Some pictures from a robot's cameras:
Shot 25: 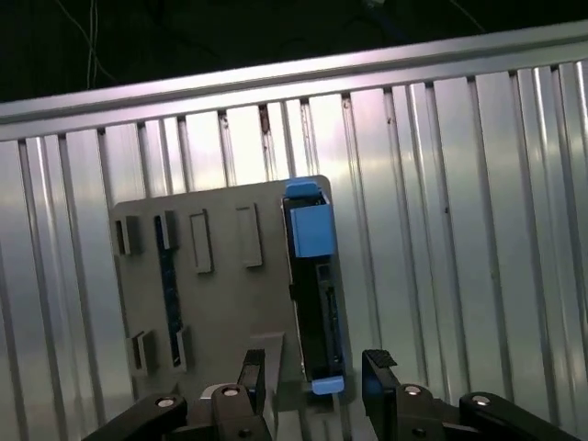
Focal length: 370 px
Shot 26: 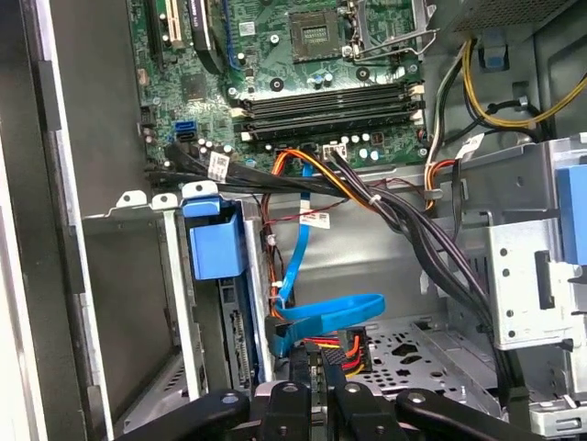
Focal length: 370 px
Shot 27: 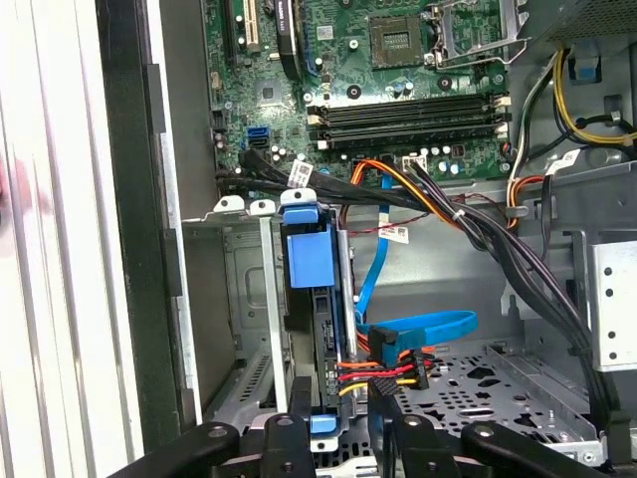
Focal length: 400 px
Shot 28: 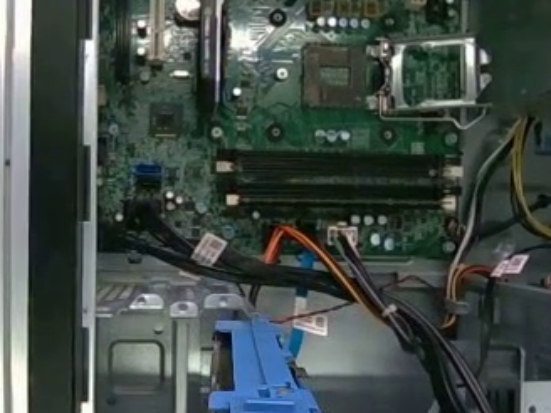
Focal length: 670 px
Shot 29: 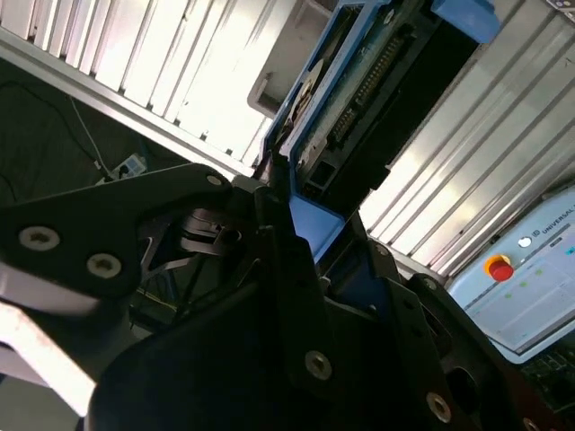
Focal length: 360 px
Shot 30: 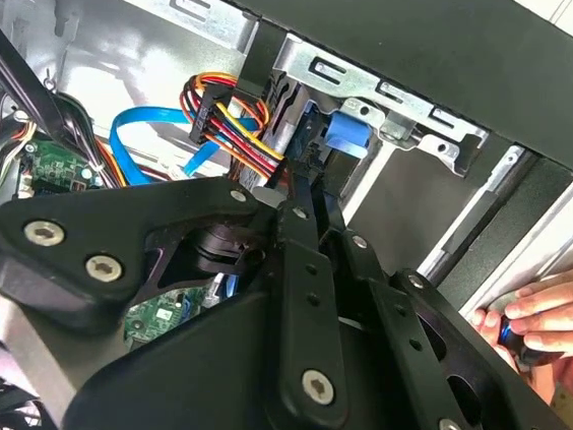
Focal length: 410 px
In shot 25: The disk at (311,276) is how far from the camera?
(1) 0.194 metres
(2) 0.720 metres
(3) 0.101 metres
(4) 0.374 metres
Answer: 1
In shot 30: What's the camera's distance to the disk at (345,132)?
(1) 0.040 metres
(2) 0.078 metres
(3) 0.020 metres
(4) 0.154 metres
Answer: 4
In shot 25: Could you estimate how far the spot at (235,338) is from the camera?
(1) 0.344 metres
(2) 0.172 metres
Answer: 1
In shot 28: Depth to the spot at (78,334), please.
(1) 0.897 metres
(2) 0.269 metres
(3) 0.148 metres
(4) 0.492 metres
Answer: 2
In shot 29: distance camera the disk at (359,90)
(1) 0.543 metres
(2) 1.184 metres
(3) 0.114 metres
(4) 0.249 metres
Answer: 3
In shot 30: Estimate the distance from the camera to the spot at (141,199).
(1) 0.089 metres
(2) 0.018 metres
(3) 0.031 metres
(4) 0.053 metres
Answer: 1
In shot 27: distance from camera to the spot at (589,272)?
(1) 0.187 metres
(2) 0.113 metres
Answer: 1
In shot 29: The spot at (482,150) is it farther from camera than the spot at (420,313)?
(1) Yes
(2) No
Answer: 1
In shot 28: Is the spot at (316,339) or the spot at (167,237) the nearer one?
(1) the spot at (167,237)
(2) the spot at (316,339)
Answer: 1
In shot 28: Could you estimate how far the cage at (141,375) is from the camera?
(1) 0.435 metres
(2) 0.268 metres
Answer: 1
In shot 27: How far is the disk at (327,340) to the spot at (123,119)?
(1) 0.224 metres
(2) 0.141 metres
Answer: 2
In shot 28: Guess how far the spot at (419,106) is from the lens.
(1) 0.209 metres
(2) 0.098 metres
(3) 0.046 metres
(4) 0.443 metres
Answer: 4
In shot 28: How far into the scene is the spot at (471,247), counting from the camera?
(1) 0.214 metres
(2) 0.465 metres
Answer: 2
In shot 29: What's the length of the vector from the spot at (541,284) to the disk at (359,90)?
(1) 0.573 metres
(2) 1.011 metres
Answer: 1
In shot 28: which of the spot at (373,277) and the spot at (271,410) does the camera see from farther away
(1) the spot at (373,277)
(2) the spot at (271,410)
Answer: 1
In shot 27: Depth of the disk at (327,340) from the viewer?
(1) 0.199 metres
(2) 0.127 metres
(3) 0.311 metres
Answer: 1
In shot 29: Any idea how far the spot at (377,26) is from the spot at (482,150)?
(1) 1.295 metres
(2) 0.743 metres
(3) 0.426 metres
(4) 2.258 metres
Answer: 3
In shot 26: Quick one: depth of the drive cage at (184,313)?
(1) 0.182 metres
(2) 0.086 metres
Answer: 1
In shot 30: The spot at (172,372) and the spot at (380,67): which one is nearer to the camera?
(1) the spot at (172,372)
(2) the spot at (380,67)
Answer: 1
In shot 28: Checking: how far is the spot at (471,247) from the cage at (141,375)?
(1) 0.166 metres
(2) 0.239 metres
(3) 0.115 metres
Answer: 2
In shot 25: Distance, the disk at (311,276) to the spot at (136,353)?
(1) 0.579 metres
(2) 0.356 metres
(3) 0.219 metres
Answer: 3
